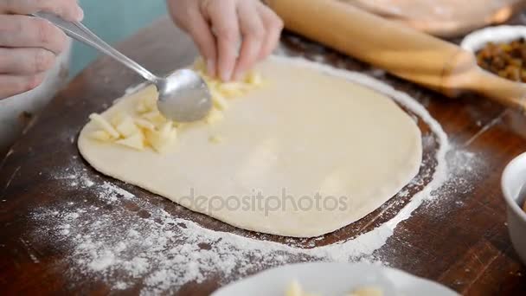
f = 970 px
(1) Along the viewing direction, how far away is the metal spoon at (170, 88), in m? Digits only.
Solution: 0.783
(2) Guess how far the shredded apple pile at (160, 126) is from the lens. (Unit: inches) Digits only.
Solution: 30.6
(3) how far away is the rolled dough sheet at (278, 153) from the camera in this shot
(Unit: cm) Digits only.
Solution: 75.9
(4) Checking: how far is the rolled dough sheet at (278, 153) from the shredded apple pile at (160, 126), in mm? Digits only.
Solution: 98
